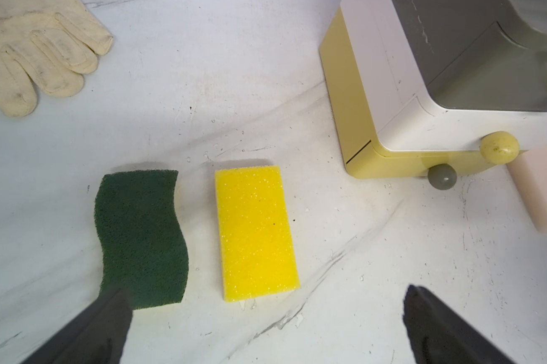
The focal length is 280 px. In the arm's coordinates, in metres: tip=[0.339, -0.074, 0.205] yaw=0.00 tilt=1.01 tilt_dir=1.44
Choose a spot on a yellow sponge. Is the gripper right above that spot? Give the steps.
Yellow sponge: pixel (255, 232)
Spot straight below the gripper: (228, 310)
Error right in the picture ≈ 0.021 m
Error up in the picture ≈ 0.060 m
Picture right, in the arm's axes = (cos(yaw), sin(yaw)) = (cos(0.00), sin(0.00)) = (1.000, 0.000)
Picture up, in the arm's axes = (-sin(yaw), cos(yaw)) = (0.000, 1.000)
Move = error right * picture right + error up * picture up = 0.021 * (1.000, 0.000) + 0.060 * (0.000, 1.000) = (0.021, 0.060) m
New position = tip + move = (0.339, -0.074) + (0.021, 0.060) = (0.360, -0.014) m
Distance to move = sqrt(0.021^2 + 0.060^2) = 0.064 m
Lined up (within 0.02 m)? 0.064 >= 0.02, so no
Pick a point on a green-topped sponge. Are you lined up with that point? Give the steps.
Green-topped sponge: pixel (142, 238)
Spot straight below the gripper: (228, 310)
Error right in the picture ≈ -0.079 m
Error up in the picture ≈ 0.051 m
Picture right, in the arm's axes = (cos(yaw), sin(yaw)) = (cos(0.00), sin(0.00)) = (1.000, 0.000)
Picture up, in the arm's axes = (-sin(yaw), cos(yaw)) = (0.000, 1.000)
Move = error right * picture right + error up * picture up = -0.079 * (1.000, 0.000) + 0.051 * (0.000, 1.000) = (-0.079, 0.051) m
New position = tip + move = (0.339, -0.074) + (-0.079, 0.051) = (0.260, -0.023) m
Distance to move = sqrt((-0.079)^2 + 0.051^2) = 0.094 m
Lined up (within 0.02 m)? 0.094 >= 0.02, so no
